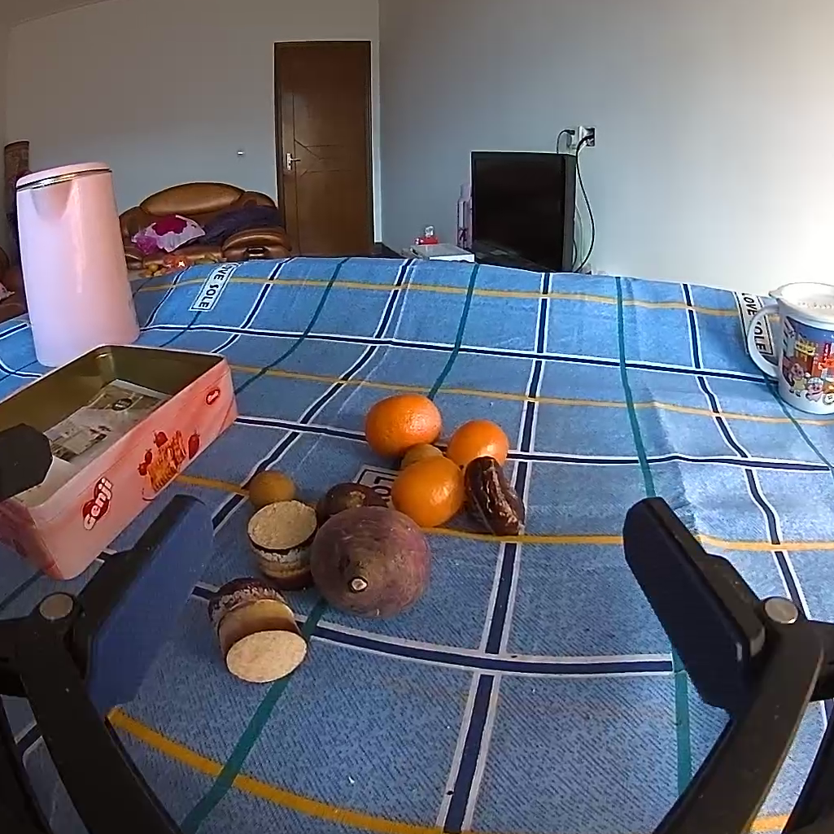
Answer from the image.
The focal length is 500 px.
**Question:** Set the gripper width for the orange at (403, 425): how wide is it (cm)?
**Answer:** Just about 3.4 cm.

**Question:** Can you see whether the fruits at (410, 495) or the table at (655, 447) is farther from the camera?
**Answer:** The table, by depth.

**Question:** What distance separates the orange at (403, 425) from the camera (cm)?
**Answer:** 29.3 cm or so.

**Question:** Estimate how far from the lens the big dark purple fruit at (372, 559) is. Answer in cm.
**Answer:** The camera is 18.0 cm from the big dark purple fruit at (372, 559).

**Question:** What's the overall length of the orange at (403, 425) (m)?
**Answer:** Probably 0.048 m.

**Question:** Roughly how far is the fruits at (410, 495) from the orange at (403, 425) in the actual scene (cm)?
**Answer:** ~5.6 cm

